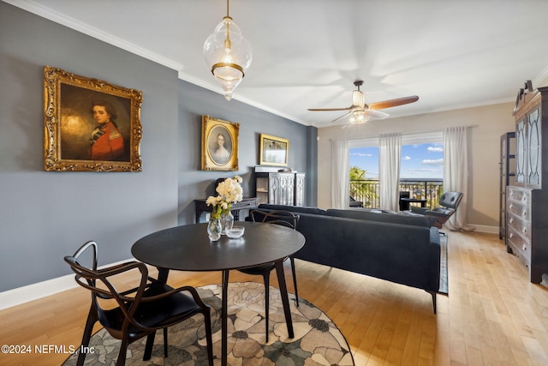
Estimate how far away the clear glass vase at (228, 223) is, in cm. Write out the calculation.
Opposite edges: (225, 211), (225, 234)
True size ≈ 17.5 cm
Size in pixels = 234 − 211 = 23 px
Focal length ≈ 230 px
Depth = focal length × true size ÷ size in pixels = 230 × 17.5 ÷ 23 = 175.0 cm
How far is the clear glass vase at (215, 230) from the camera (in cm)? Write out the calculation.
Opposite edges: (214, 218), (214, 241)
True size ≈ 16.4 cm
Size in pixels = 241 − 218 = 23 px
Depth = focal length × true size ÷ size in pixels = 230 × 16.4 ÷ 23 = 164.0 cm
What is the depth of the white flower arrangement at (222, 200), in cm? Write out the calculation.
Opposite edges: (242, 180), (210, 212)
True size ≈ 32.1 cm
Size in pixels = √((242 − 210)² + (212 − 180)²) = 45 px
Depth = focal length × true size ÷ size in pixels = 230 × 32.1 ÷ 45 = 164.1 cm
